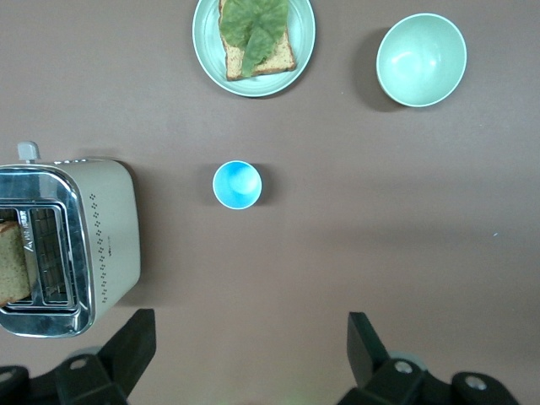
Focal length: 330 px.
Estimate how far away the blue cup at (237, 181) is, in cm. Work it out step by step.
Actual span ≈ 8.4 cm
Opposite edges: (237, 160), (237, 208)
Span in the image = 208 − 160 = 48 px
Distance from the camera = focal length × actual span / span in the image = 330 × 8.4 / 48 = 57.8 cm
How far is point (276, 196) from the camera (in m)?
0.596
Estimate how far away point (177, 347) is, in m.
0.663
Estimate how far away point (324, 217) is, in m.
0.600
